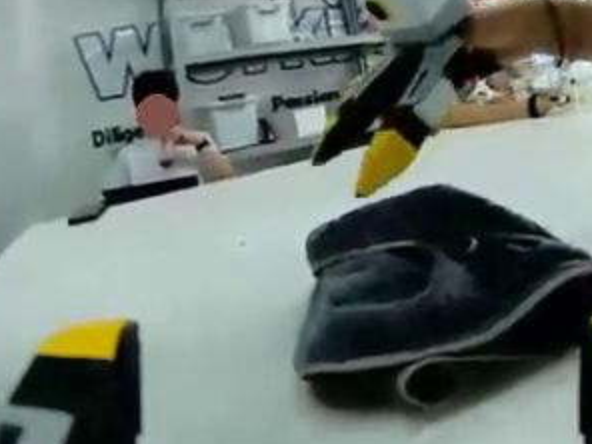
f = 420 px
From the lens, the dark grey towel at pixel x=433, y=293 is about 246 millimetres away.
In camera coordinates, the white bench at pixel x=209, y=255 has a depth of 613 millimetres.
The spot at x=551, y=385 sits 210 millimetres from the camera.
